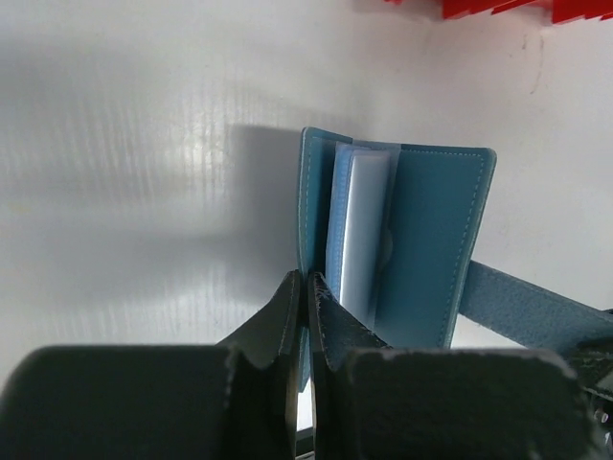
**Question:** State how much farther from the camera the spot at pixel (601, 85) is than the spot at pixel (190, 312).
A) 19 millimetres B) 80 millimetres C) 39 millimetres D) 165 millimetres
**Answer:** B

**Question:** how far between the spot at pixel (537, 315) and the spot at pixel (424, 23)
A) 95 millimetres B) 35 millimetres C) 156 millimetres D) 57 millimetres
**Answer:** C

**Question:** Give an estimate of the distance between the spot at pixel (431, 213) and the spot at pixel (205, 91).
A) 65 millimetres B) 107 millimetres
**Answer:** B

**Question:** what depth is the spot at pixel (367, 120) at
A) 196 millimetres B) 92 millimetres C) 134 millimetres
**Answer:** A

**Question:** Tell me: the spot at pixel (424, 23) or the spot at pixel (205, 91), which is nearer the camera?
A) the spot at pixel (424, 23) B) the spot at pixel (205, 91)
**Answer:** B

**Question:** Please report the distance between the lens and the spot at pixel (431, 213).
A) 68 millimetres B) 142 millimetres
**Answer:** B

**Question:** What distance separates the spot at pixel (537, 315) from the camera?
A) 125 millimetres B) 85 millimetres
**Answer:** A

